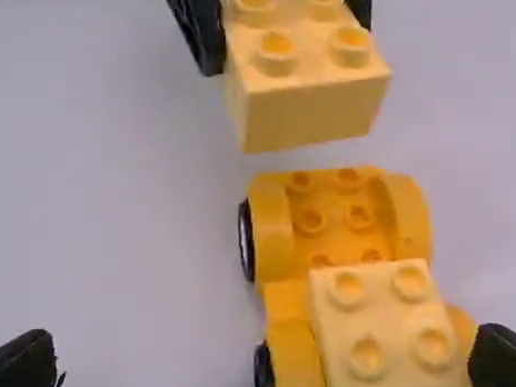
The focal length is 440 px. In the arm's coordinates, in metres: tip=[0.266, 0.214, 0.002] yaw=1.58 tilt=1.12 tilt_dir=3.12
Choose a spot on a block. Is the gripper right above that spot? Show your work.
Block: at (307, 72)
Where the gripper would land: (263, 364)
Gap right in the picture ≈ 0.006 m
Gap up in the picture ≈ 0.044 m
Picture right, in the arm's axes = (cos(yaw), sin(yaw)) = (cos(1.58), sin(1.58)) = (-0.009, 1.000)
Picture up, in the arm's axes = (-sin(yaw), cos(yaw)) = (-1.000, -0.009)
Move = gap right × picture right + gap up × picture up = 0.006 × (-0.009, 1.000) + 0.044 × (-1.000, -0.009) = (-0.044, 0.006) m
Goal = tip + move = (0.266, 0.214) + (-0.044, 0.006) = (0.222, 0.220) m
Distance to move = √((-0.044)² + 0.006²) = 0.044 m
Lined up (within 0.02 m)? 0.044 ≥ 0.02, so no
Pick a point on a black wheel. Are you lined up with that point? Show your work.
Black wheel: at (240, 217)
Where the gripper would land: (263, 364)
Gap right in the picture ≈ -0.007 m
Gap up in the picture ≈ 0.052 m
Picture right, in the arm's axes = (cos(yaw), sin(yaw)) = (cos(1.58), sin(1.58)) = (-0.009, 1.000)
Picture up, in the arm's axes = (-sin(yaw), cos(yaw)) = (-1.000, -0.009)
Move = gap right × picture right + gap up × picture up = -0.007 × (-0.009, 1.000) + 0.052 × (-1.000, -0.009) = (-0.052, -0.007) m
Goal = tip + move = (0.266, 0.214) + (-0.052, -0.007) = (0.214, 0.207) m
Distance to move = √((-0.052)² + (-0.007)²) = 0.052 m
Lined up (within 0.02 m)? 0.052 ≥ 0.02, so no
